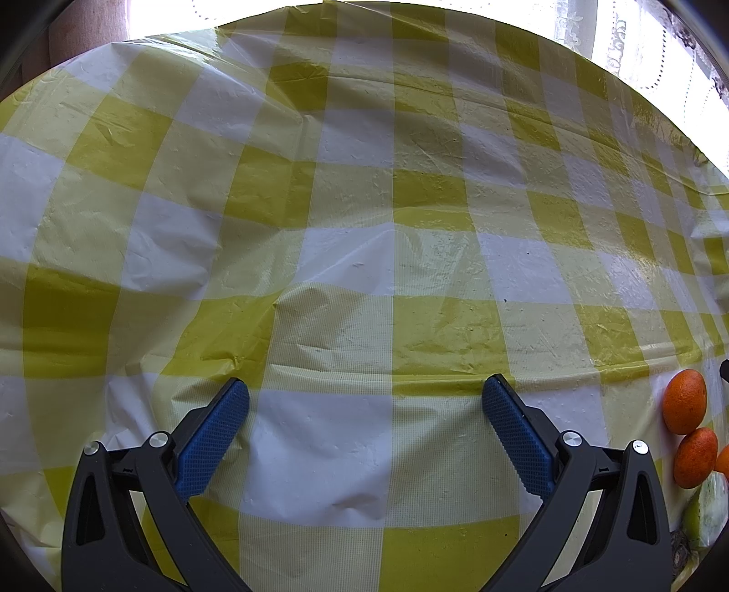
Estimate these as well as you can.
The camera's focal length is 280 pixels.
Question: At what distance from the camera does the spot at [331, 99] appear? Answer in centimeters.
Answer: 18.9 cm

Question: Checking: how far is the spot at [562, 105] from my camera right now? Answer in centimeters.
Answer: 19.7 cm

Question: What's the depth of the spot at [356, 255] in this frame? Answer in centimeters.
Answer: 15.9 cm

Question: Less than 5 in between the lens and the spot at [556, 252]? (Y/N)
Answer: N

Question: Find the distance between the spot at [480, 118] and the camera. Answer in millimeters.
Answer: 198 mm

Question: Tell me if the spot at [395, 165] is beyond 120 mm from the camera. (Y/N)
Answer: Y

